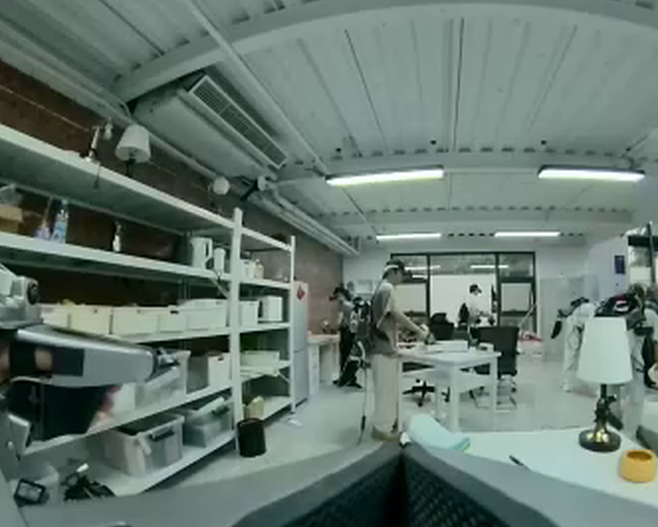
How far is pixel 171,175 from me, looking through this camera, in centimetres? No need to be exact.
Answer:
Roughly 270 cm from the viewpoint.
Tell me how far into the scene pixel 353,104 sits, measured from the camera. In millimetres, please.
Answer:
Somewhere near 2501 mm.
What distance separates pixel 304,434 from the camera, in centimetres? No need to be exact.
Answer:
About 261 cm from the camera.
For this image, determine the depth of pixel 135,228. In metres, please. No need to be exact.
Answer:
That's 2.31 m.
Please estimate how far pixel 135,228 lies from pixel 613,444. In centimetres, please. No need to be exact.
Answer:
Roughly 302 cm.
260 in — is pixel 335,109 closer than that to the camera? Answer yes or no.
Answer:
Yes.
